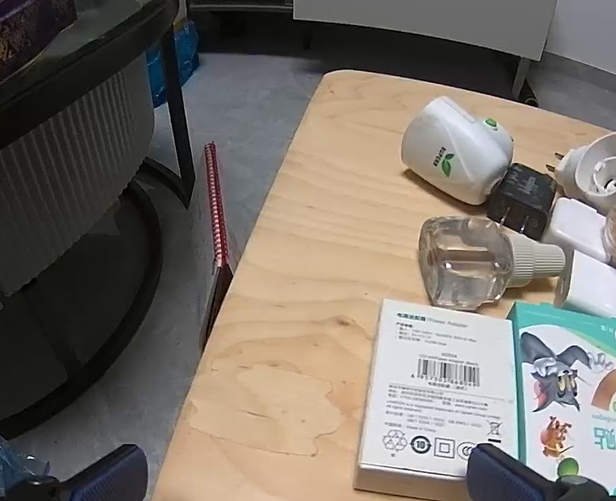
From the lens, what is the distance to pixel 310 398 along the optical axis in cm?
20.0

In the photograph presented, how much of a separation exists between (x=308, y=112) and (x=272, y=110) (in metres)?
0.805

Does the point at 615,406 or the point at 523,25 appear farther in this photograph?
the point at 523,25

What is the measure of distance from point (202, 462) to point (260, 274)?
0.334ft

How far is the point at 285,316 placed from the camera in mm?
231

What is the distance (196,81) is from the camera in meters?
1.251

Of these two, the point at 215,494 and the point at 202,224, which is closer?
the point at 215,494

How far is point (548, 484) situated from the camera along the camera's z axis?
92 mm

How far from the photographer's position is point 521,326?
19.4 centimetres

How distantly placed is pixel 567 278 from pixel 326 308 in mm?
125

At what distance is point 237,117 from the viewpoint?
3.650 ft

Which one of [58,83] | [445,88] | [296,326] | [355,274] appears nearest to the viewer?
[296,326]

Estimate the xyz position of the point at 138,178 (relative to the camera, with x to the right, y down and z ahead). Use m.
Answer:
(-0.334, -0.151, 0.945)

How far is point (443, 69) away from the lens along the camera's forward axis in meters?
1.363

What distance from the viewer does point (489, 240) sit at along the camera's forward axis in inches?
9.24

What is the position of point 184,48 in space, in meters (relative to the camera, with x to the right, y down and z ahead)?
(-0.314, -0.535, 1.199)

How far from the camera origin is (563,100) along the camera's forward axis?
133.2 cm

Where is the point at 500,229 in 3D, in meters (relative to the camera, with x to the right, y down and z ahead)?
(0.096, -0.013, 0.238)

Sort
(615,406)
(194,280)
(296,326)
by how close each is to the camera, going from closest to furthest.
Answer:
(615,406), (296,326), (194,280)

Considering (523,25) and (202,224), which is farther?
(523,25)

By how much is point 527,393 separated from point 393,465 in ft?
0.199

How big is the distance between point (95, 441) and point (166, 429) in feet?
0.322

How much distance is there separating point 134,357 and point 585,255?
0.596 meters
